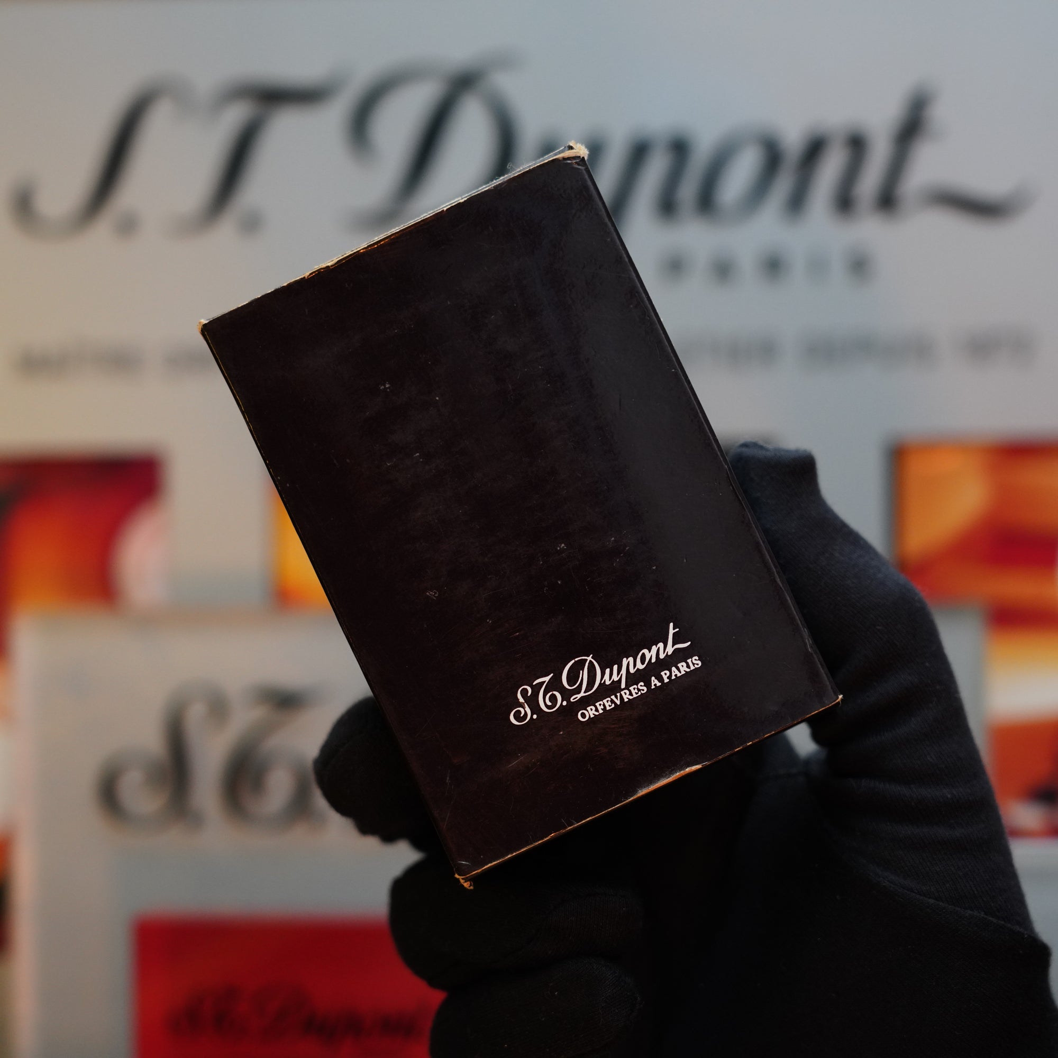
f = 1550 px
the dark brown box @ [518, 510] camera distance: 27.3 cm
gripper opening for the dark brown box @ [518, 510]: 7.2 cm
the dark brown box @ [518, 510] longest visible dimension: 10.8 cm
